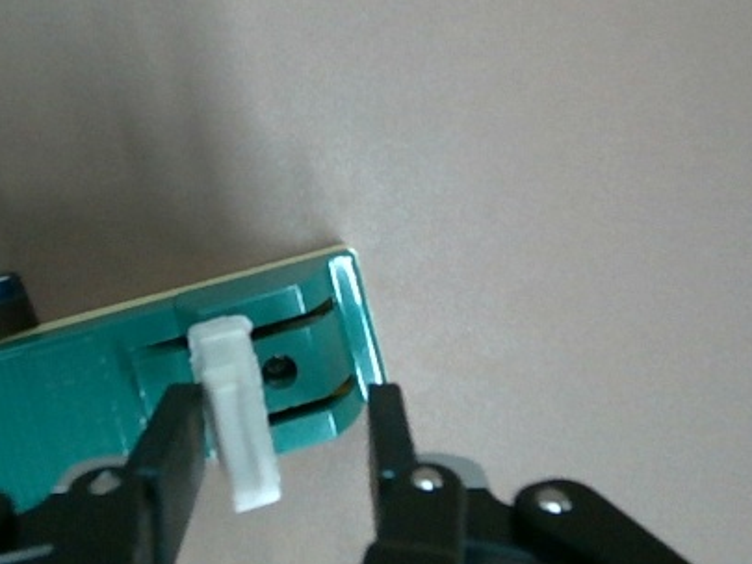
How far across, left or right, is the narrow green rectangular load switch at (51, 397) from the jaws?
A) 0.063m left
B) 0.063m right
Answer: A
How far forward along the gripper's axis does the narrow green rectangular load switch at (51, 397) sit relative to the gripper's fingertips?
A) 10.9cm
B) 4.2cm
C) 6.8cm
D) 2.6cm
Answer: D
